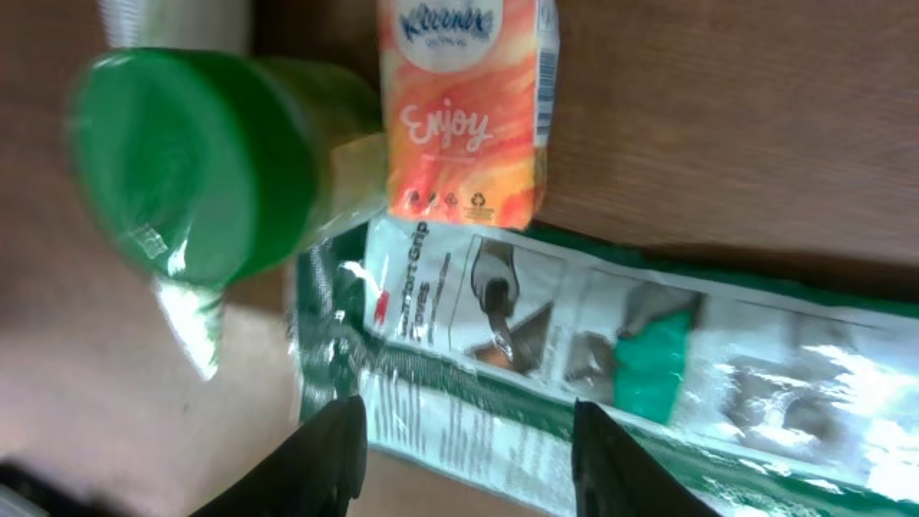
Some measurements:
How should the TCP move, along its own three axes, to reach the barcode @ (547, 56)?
Move 29 mm right, 68 mm up and 90 mm forward.
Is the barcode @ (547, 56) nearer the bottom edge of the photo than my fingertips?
No.
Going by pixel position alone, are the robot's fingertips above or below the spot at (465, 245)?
The robot's fingertips appear below the spot at (465, 245) in the camera image.
